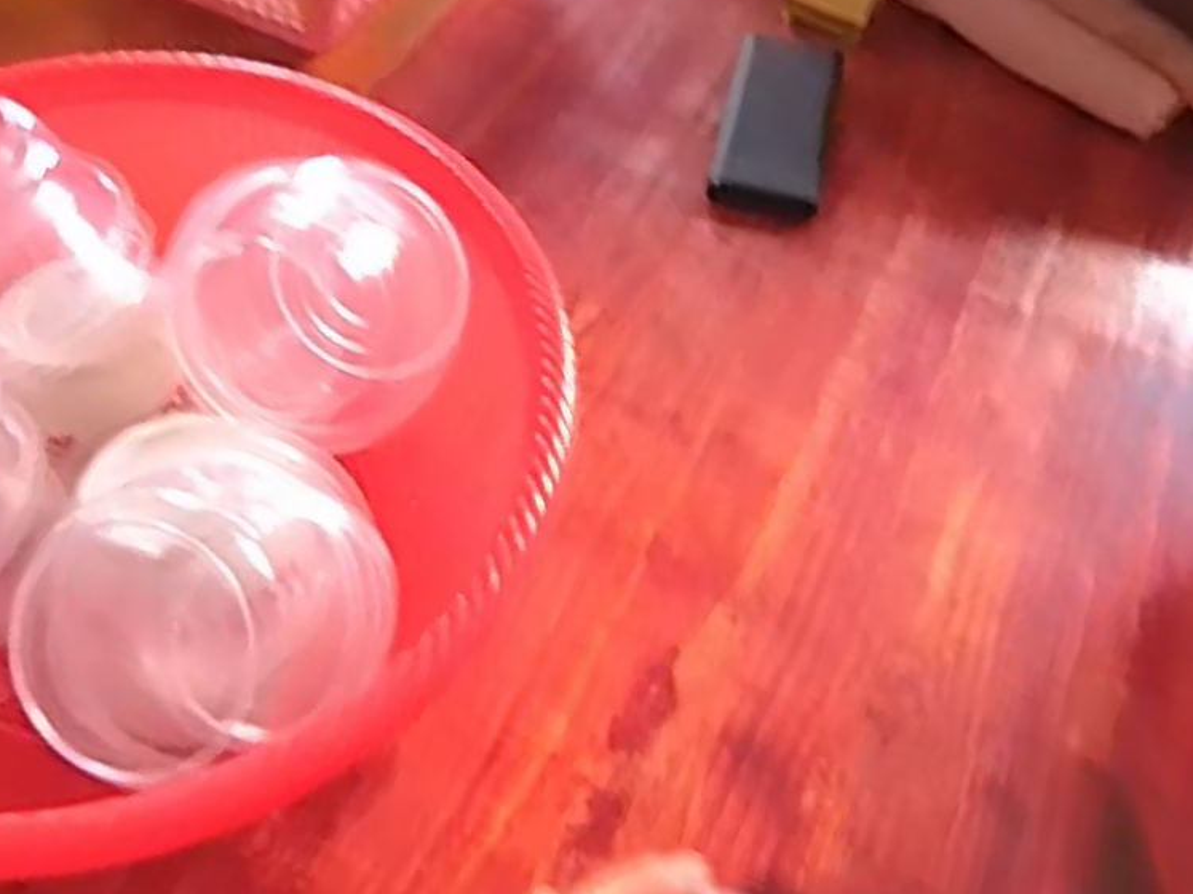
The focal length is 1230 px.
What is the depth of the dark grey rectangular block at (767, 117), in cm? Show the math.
Edge pixels: (793, 36), (758, 217)
Physical size ≈ 10.8 cm
Size in the image = √((793 - 758)² + (217 - 36)²) = 184 px
Distance from the camera = focal length · physical size / size in the image = 1230 · 10.8 / 184 = 72.2 cm
